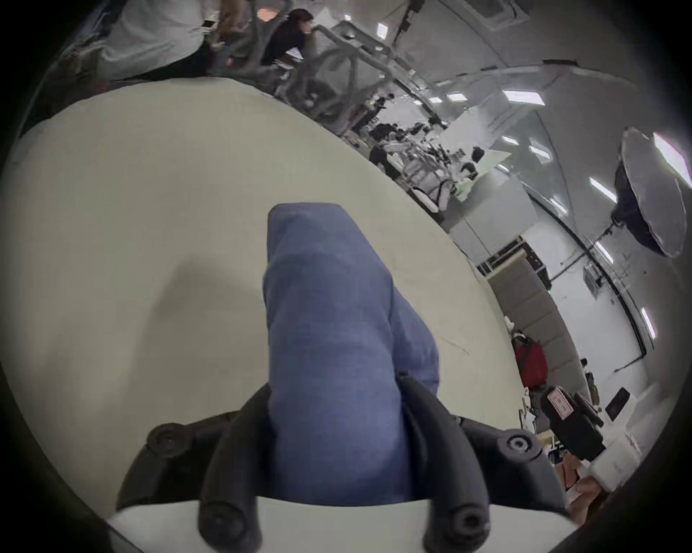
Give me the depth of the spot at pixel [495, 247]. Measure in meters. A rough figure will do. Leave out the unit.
3.0

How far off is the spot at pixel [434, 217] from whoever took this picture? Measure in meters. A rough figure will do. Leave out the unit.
2.9

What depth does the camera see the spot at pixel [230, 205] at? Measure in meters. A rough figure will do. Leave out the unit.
0.2

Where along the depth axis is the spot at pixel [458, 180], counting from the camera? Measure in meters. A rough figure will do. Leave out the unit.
2.5

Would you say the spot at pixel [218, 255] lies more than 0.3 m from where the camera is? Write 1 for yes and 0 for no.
0

